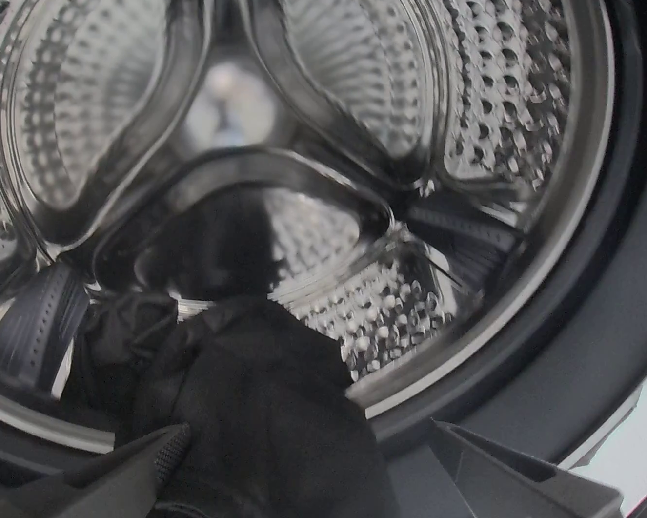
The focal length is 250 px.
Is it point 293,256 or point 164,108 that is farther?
point 293,256

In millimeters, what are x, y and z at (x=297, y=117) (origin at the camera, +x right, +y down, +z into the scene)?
(-23, -136, 230)

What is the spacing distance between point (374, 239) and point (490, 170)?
0.549ft

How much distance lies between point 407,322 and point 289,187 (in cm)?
19.5

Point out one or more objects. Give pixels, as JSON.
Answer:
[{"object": "drum", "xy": [98, 91]}, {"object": "black garment", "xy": [264, 472]}]

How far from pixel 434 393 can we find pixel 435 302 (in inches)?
6.22

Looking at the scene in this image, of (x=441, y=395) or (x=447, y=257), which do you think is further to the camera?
(x=447, y=257)

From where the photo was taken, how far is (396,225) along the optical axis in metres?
0.346

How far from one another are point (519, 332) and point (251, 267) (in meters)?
0.275

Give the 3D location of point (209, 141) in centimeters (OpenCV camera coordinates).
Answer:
(-10.2, -11.1, 21.2)

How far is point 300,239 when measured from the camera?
0.315 meters

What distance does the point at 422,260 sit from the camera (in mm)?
303

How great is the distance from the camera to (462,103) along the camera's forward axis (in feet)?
0.806

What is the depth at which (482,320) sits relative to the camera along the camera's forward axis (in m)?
0.128

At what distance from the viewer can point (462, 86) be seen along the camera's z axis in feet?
0.780

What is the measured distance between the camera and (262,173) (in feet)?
0.820

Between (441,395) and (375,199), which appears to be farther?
(375,199)

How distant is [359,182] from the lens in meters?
0.298
